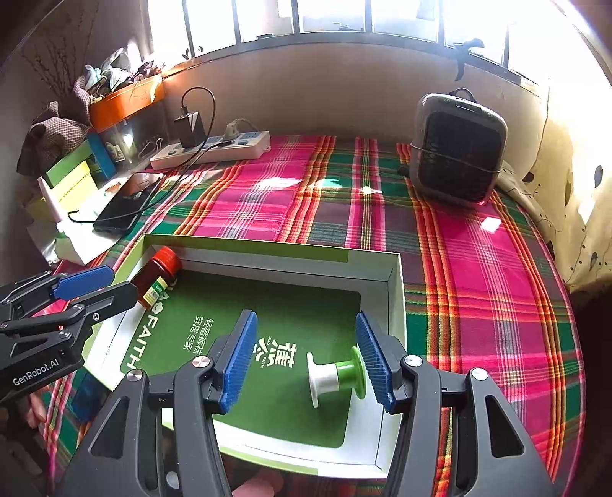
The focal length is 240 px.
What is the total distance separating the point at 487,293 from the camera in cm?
16.8

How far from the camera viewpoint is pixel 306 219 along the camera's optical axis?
24.7 centimetres

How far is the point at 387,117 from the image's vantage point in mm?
377

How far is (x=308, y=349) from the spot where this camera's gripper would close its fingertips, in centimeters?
3.7

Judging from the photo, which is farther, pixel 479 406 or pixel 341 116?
pixel 341 116

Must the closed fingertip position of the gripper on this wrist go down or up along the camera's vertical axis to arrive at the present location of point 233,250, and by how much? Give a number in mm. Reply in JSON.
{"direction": "up", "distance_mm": 41}

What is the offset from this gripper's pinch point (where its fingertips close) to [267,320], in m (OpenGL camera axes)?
(-0.029, -0.011, -0.041)

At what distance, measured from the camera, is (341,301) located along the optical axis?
17.7cm

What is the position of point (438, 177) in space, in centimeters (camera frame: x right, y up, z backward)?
(16.0, 9.4, -23.6)

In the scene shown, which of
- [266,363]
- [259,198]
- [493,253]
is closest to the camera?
[266,363]

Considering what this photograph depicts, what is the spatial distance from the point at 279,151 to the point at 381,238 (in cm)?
25.3

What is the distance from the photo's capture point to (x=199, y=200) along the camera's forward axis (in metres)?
0.28

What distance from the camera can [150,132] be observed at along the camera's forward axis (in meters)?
0.46

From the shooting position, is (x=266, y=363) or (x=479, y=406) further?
(x=266, y=363)

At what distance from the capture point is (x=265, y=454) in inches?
4.16

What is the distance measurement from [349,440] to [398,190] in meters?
0.28

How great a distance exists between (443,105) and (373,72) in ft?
0.74

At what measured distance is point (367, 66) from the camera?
31.6 cm

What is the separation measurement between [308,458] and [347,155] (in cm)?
38.1

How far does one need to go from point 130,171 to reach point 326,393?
24.15 inches

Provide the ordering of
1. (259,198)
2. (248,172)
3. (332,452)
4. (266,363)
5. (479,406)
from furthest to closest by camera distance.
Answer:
1. (248,172)
2. (259,198)
3. (266,363)
4. (332,452)
5. (479,406)

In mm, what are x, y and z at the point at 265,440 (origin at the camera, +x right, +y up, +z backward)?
(-24, -115, -113)

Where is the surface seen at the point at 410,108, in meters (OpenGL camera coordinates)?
(0.200, 0.280, -0.347)

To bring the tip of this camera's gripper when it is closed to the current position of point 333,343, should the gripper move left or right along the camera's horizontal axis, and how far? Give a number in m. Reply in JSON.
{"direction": "right", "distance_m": 0.019}

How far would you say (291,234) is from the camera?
233mm

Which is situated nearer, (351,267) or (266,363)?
(266,363)

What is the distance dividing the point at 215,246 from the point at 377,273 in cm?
13.6
